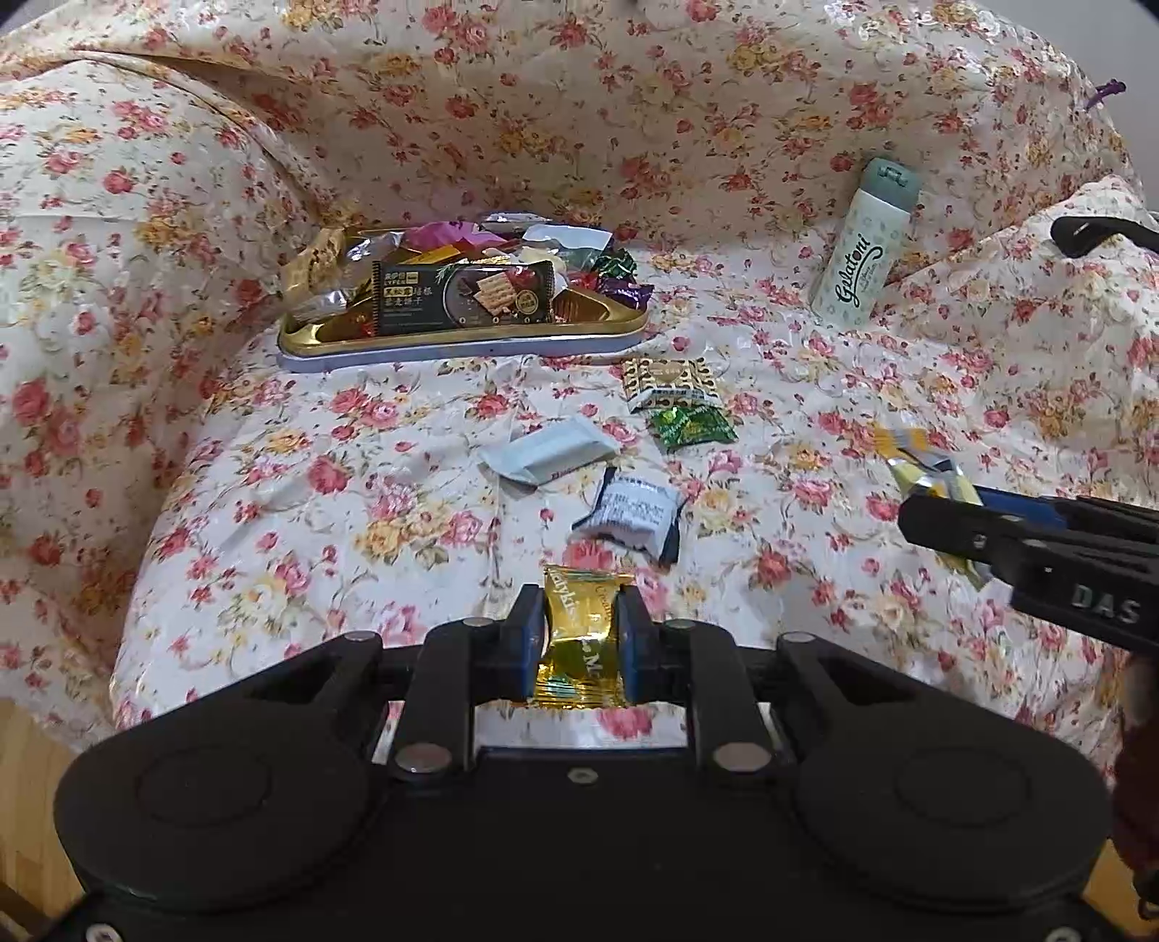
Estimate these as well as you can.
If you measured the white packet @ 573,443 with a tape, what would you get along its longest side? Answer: about 0.075 metres
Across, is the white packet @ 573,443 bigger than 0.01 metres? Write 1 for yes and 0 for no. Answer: 1
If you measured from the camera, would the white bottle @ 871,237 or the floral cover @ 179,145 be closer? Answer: the floral cover
